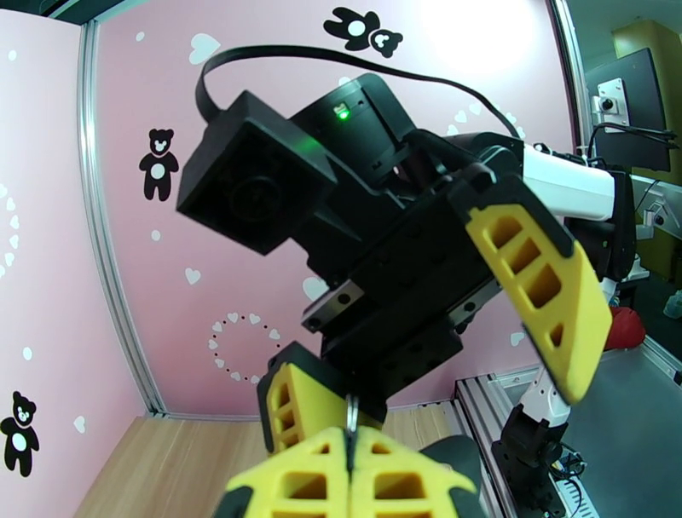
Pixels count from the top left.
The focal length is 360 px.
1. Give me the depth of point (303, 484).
3 in
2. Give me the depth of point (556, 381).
3 in
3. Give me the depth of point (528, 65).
22 in
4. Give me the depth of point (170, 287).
27 in
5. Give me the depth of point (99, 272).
25 in
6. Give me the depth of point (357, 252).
6 in
